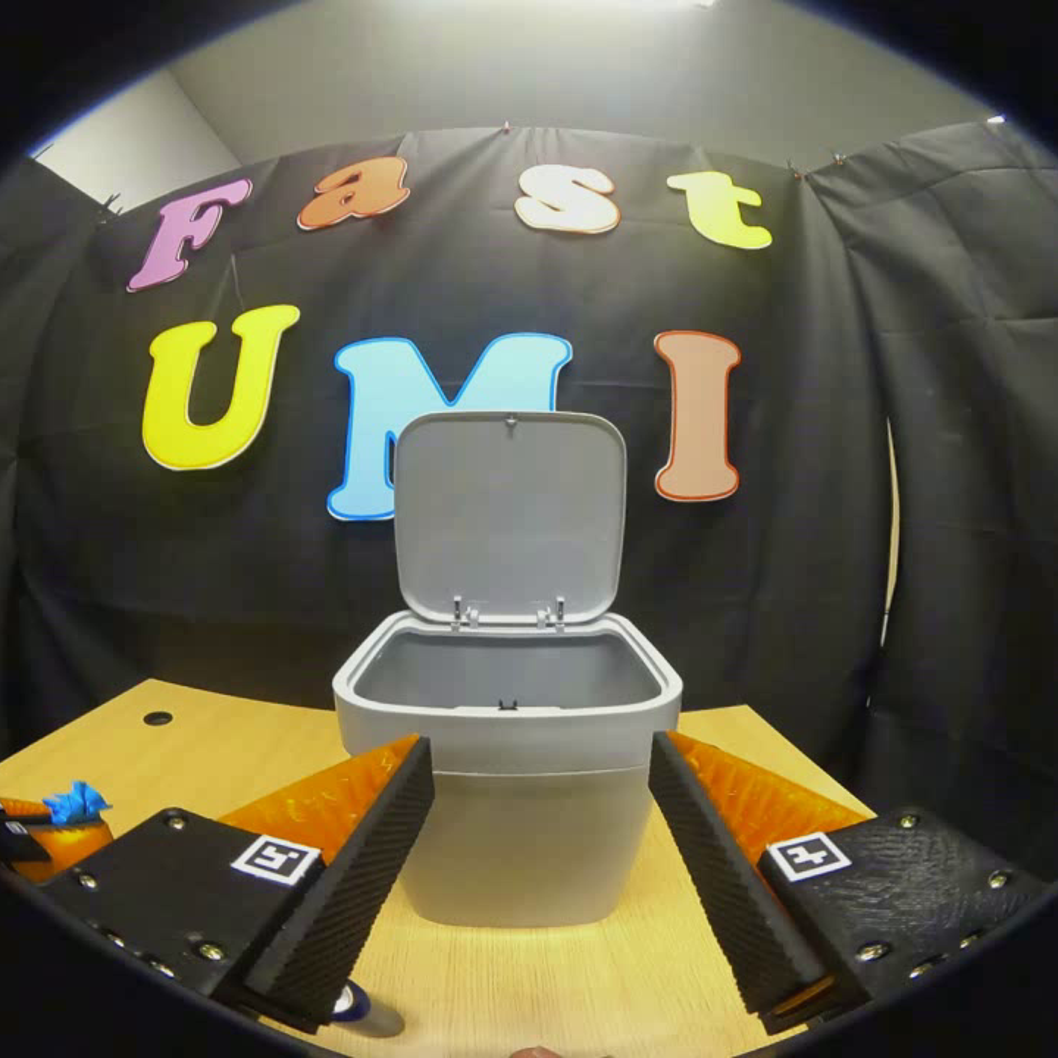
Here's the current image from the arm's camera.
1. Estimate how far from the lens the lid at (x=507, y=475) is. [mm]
380 millimeters
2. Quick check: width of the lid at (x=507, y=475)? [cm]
19.5 centimeters
